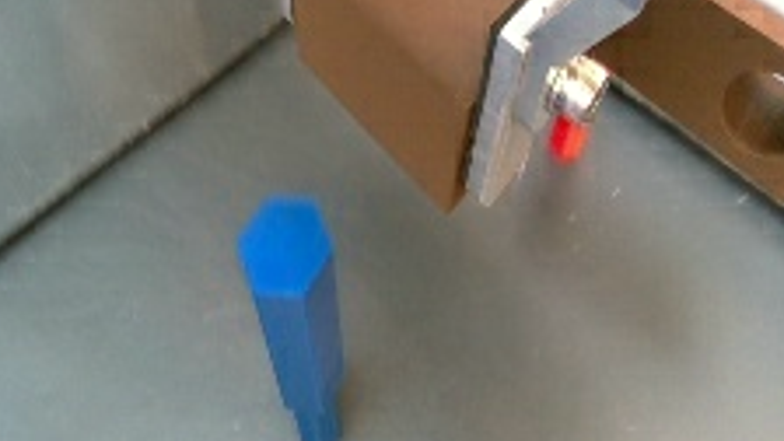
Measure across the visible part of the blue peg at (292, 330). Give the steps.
True size: about 1.8 cm
Edges: (267, 338), (337, 317)
Size in the image = sqrt((337 - 267)^2 + (338 - 317)^2) = 73 px
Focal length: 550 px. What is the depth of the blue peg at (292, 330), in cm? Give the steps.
Depth = focal length * true size / size in the image = 550 * 1.8 / 73 = 13.6 cm
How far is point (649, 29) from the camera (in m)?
0.165
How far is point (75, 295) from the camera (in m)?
0.238
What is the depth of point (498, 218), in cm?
25.0
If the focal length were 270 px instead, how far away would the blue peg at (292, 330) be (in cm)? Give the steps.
Depth = focal length * true size / size in the image = 270 * 1.8 / 73 = 6.7 cm
